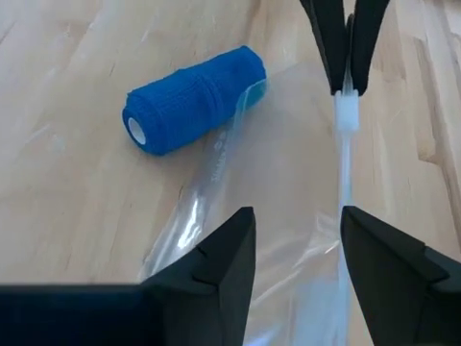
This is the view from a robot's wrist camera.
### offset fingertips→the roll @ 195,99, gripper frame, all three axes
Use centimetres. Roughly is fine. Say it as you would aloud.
Six centimetres to the left, three centimetres up, eleven centimetres forward.

